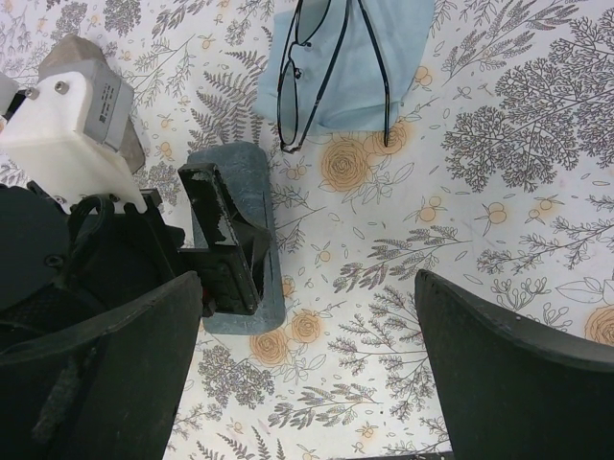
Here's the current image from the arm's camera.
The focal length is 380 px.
Query: How much farther forward along the gripper's axis is the light blue cloth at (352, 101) than the fingertips?
A) 16.3 in
B) 7.6 in
Result: B)
Query: Compared with the jaws, is the light blue cloth on the left or the right?
A) right
B) left
Result: A)
